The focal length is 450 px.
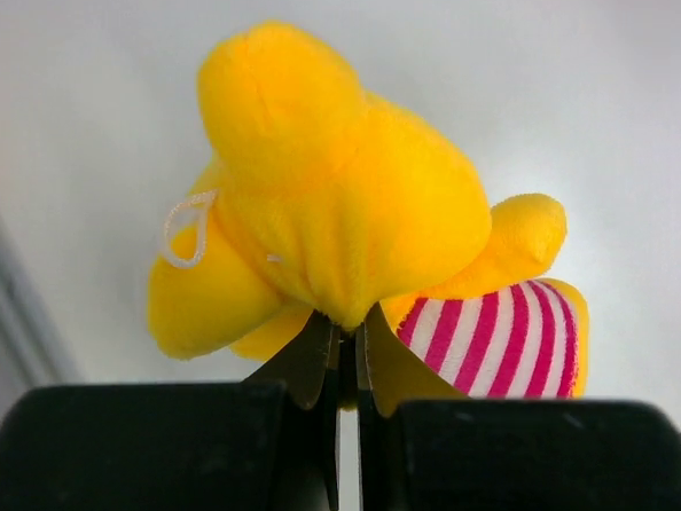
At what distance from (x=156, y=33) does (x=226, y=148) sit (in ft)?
0.89

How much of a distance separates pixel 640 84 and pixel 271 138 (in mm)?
347

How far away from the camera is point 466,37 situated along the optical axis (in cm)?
32.9

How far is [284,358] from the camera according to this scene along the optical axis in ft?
0.30

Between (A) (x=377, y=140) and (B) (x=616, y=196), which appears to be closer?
(A) (x=377, y=140)

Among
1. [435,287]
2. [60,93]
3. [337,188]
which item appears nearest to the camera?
[337,188]

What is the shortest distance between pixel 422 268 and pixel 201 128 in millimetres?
251

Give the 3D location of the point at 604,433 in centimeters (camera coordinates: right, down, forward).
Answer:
(1.9, 1.3, 3.1)

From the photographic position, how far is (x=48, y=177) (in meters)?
0.32

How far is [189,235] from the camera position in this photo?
0.431 feet

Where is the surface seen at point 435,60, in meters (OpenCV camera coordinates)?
(0.070, -0.145, 0.328)

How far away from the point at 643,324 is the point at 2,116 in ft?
1.62

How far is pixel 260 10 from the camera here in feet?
1.06

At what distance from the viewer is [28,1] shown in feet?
1.05

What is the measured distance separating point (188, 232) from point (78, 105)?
0.846 ft

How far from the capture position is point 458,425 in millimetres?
32

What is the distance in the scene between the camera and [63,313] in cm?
32.1

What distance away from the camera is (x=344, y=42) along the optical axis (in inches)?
12.83

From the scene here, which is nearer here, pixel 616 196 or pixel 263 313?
pixel 263 313

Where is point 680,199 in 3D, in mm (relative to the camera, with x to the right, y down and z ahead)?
(258, -42, 333)

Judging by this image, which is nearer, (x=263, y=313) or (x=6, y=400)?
(x=263, y=313)

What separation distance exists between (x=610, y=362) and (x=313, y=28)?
33.2 cm

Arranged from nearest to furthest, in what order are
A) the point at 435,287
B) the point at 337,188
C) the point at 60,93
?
the point at 337,188 → the point at 435,287 → the point at 60,93
